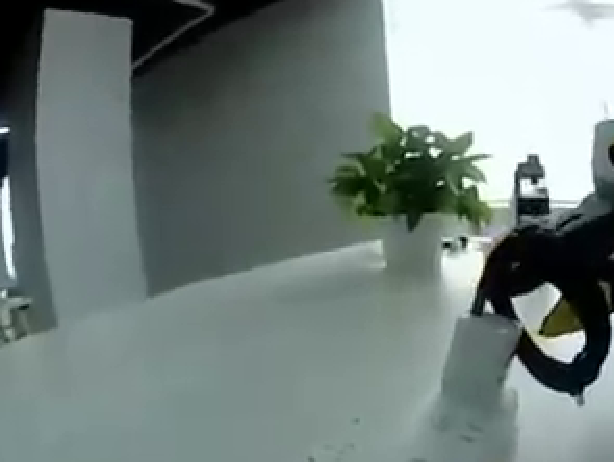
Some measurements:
From where this photo was taken, how far away is point (x=552, y=146)? Reply in plain English.
Answer: I'd estimate 2.02 m.
Tell me how far into the scene point (x=288, y=169) sits, measured from the camera. Reply in plain English.
Answer: 2.71 m, roughly.
I'd like the distance from the camera to the potted plant at (x=411, y=192). Reply in plain English.
Answer: Somewhere near 0.90 m.
How long would a straight line from point (x=96, y=236) to point (x=57, y=134) be? Reply in plain English.
Answer: It comes to 0.68 m.
What's the z-distance of point (x=57, y=134) from the camera? Reply in plain English.
Answer: It's 2.27 m away.
Determine the distance from the potted plant at (x=411, y=192) to point (x=288, y=169). Reply in plain English.
Answer: The distance is about 1.87 m.
